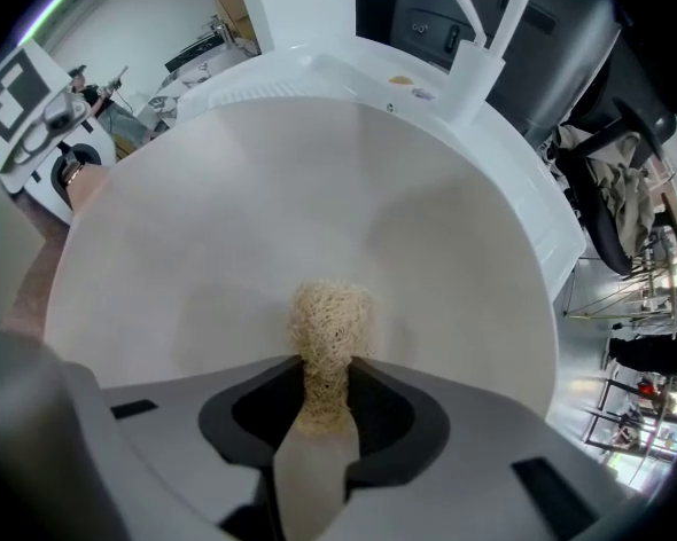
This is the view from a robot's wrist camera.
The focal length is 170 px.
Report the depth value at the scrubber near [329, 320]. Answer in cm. 10.1
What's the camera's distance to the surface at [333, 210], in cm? 13.9
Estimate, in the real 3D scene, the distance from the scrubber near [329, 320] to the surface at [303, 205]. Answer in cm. 9.7
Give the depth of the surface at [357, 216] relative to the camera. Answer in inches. 5.4
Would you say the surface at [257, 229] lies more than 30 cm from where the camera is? No
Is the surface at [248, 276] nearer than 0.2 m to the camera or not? Yes
